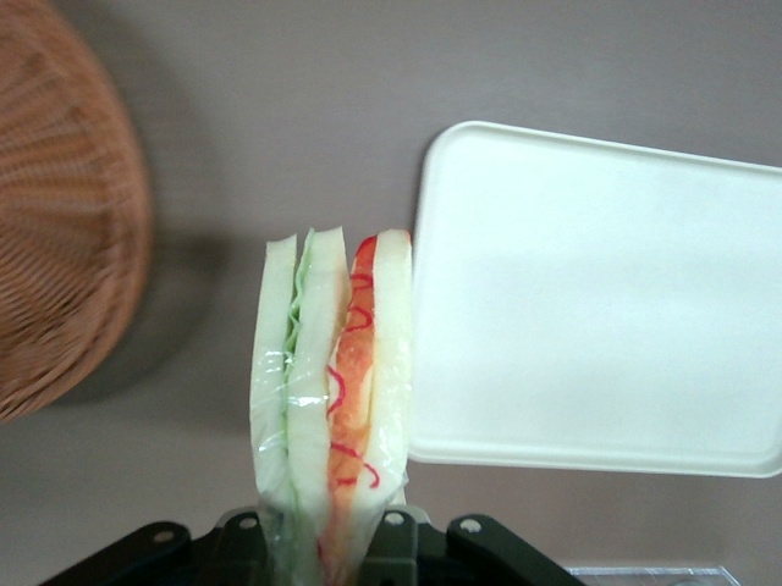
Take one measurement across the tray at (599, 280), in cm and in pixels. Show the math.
Physical size ≈ 27.3 cm
Edges: (592, 469), (607, 143)
Apparent size = sqrt((607 - 592)^2 + (469 - 143)^2) = 326 px
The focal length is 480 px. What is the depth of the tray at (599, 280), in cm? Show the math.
Depth = focal length * physical size / apparent size = 480 * 27.3 / 326 = 40.2 cm
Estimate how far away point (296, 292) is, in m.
0.14
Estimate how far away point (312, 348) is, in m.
0.13
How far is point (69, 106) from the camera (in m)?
0.29
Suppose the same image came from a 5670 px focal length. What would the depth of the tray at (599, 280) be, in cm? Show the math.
Depth = focal length * physical size / apparent size = 5670 * 27.3 / 326 = 474.8 cm
